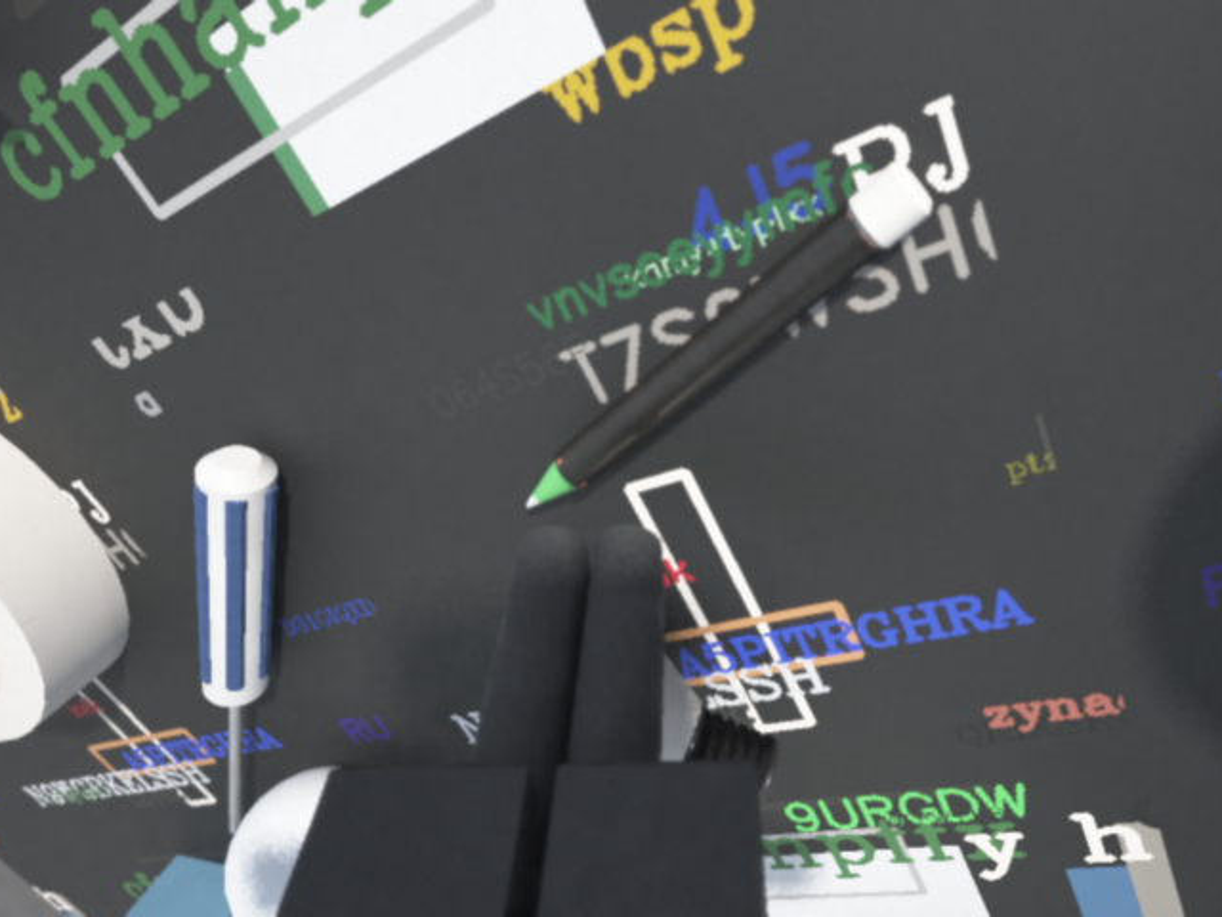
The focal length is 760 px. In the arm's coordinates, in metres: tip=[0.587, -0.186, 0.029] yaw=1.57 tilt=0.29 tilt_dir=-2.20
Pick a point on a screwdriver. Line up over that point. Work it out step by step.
Screwdriver: pixel (235, 587)
Where the gripper would land: (642, 485)
Offset right in the picture ≈ -0.089 m
Offset up in the picture ≈ -0.029 m
Picture right, in the arm's axes = (cos(yaw), sin(yaw)) = (cos(1.57), sin(1.57)) = (0.001, 1.000)
Picture up, in the arm's axes = (-sin(yaw), cos(yaw)) = (-1.000, 0.001)
Move = offset right × picture right + offset up × picture up = -0.089 × (0.001, 1.000) + (-0.029) × (-1.000, 0.001) = (0.029, -0.089) m
Target = tip + move = (0.587, -0.186) + (0.029, -0.089) = (0.616, -0.275) m
Length of the move = √(0.029² + (-0.089)²) = 0.094 m
Lined up to begin with (within 0.02 m)? 0.094 ≥ 0.02, so no
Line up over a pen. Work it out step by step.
Pen: pixel (743, 327)
Where the gripper would land: (642, 485)
Offset right in the picture ≈ 0.020 m
Offset up in the picture ≈ 0.035 m
Picture right, in the arm's axes = (cos(yaw), sin(yaw)) = (cos(1.57), sin(1.57)) = (0.001, 1.000)
Picture up, in the arm's axes = (-sin(yaw), cos(yaw)) = (-1.000, 0.001)
Move = offset right × picture right + offset up × picture up = 0.020 × (0.001, 1.000) + 0.035 × (-1.000, 0.001) = (-0.035, 0.020) m
Target = tip + move = (0.587, -0.186) + (-0.035, 0.020) = (0.552, -0.166) m
Length of the move = √((-0.035)² + 0.020²) = 0.040 m
Lined up to begin with (within 0.02 m)? 0.040 ≥ 0.02, so no
